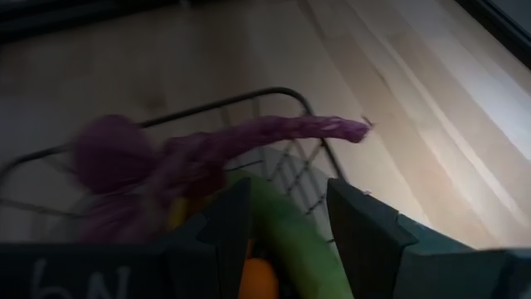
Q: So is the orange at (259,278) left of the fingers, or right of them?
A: Left
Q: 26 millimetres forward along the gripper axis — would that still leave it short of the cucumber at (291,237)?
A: Yes
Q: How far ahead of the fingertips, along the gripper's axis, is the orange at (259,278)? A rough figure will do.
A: Roughly 32 millimetres
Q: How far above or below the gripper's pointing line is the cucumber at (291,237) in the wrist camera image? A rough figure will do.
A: 73 millimetres down
